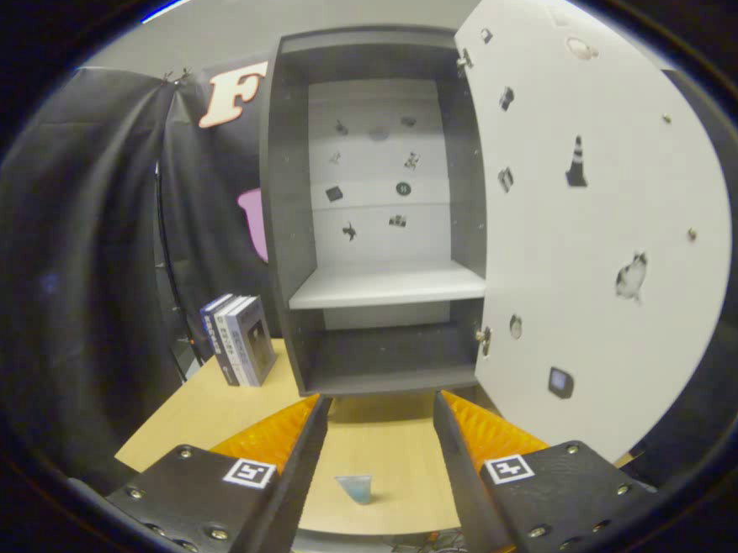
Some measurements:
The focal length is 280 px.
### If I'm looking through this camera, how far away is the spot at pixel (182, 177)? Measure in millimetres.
568 mm.

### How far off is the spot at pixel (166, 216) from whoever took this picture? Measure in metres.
0.584 m.

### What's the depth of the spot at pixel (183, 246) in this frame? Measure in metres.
0.607 m.

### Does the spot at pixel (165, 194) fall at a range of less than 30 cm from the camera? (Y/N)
N.

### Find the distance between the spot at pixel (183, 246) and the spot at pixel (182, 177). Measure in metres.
0.217 m.

